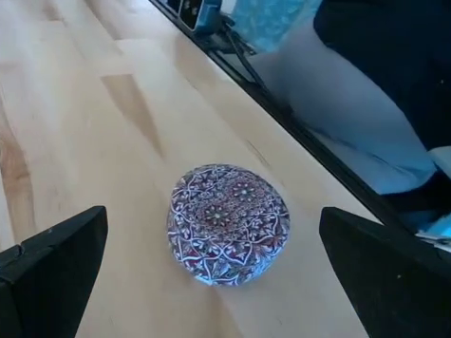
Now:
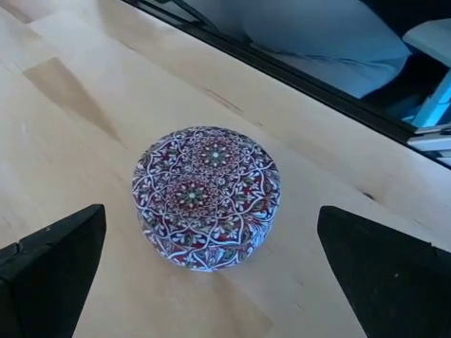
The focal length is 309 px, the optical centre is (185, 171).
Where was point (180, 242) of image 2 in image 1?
[198, 248]
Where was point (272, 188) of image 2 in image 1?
[282, 232]
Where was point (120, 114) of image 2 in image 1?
[170, 136]
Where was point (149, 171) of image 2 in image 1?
[189, 186]
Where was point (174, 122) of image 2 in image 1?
[213, 156]
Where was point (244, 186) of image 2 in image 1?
[260, 223]
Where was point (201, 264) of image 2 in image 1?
[207, 273]
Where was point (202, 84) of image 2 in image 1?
[244, 134]
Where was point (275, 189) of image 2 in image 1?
[284, 234]
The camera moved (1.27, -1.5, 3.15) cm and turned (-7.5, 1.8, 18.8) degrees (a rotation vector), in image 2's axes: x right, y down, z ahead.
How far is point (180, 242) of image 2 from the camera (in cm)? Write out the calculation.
Same point in image 1: (198, 248)
Lens distortion: small
Corrected for the turn = (198, 248) rotated by (7.5, -1.8, -18.8) degrees = (205, 200)
Disparity in y = 200 - 242 = -42 px
Pixels from centre = 200 - 171 = 29 px
Depth = (focal length * move down - pixels from centre * move ahead) / disparity = (309 * (-1.5) - 29 * 3.15) / (-42) = (-463.5 - 91.35) / (-42) = -554.85 / (-42) = 13.2 cm
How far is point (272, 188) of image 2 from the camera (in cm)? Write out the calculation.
Same point in image 1: (282, 232)
Lens distortion: small
Corrected for the turn = (282, 232) rotated by (7.5, -1.8, -18.8) degrees = (278, 159)
Disparity in y = 159 - 188 = -29 px
Pixels from centre = 159 - 171 = -12 px
Depth = (focal length * move down - pixels from centre * move ahead) / disparity = (309 * (-1.5) - (-12) * 3.15) / (-29) = (-463.5 - (-37.8)) / (-29) = -425.7 / (-29) = 14.7 cm
